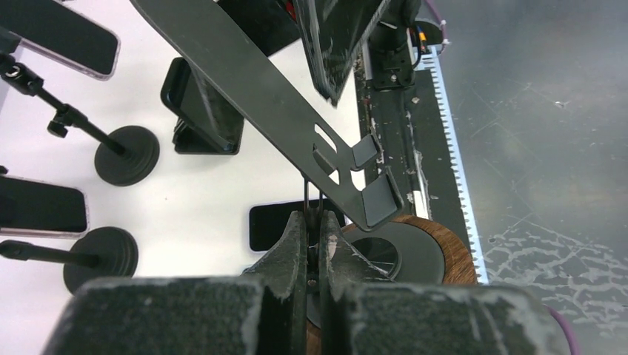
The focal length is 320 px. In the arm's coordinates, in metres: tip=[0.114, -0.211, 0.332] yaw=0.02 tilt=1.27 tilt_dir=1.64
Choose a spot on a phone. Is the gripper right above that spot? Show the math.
Phone: pixel (42, 207)
Spot straight below the gripper: (352, 276)
Offset right in the picture ≈ -0.328 m
Offset up in the picture ≈ 0.064 m
Picture right, in the arm's axes = (cos(yaw), sin(yaw)) = (cos(0.02), sin(0.02)) = (1.000, 0.020)
Picture up, in the arm's axes = (-sin(yaw), cos(yaw)) = (-0.020, 1.000)
Move = offset right × picture right + offset up × picture up = -0.328 × (1.000, 0.020) + 0.064 × (-0.020, 1.000) = (-0.329, 0.057) m
Target = tip + move = (0.114, -0.211) + (-0.329, 0.057) = (-0.215, -0.154) m
Distance to move = √((-0.329)² + 0.057²) = 0.334 m
Lined up (within 0.02 m)? 0.334 ≥ 0.02, so no
